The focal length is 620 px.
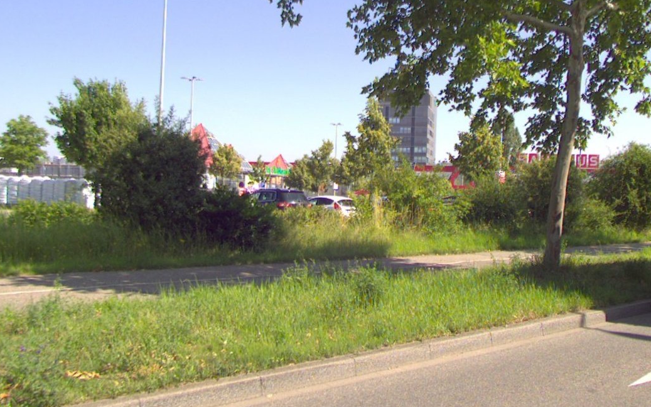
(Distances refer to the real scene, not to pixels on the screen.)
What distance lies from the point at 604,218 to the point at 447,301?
21.8m

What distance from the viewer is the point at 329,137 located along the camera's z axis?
48.7m

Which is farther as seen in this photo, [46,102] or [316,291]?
[46,102]

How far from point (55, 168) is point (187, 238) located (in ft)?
212

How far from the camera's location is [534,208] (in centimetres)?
2206

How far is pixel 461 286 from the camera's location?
869 cm

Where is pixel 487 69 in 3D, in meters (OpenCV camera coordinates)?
(2.20, -1.75, 8.49)

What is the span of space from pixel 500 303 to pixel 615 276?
489 centimetres

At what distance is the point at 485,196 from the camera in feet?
74.4

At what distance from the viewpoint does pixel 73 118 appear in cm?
3331

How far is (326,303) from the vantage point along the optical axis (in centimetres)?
762

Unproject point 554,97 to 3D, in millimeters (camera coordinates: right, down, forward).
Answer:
(5058, -2247, 13782)

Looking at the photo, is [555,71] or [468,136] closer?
[555,71]

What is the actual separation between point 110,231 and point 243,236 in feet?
10.6

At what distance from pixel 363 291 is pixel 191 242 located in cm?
845

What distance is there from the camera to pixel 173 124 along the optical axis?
1575 cm

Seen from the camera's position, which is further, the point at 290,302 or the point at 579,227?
the point at 579,227

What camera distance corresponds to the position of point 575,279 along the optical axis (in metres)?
9.06

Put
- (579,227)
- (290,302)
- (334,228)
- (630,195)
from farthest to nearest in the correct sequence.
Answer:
(630,195) → (579,227) → (334,228) → (290,302)

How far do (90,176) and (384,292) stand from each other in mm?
10222

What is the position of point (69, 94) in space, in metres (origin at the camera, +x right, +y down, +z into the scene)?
(-13.64, -5.57, 33.28)

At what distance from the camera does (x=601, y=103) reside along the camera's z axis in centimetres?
1304

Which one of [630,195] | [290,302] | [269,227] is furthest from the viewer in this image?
[630,195]
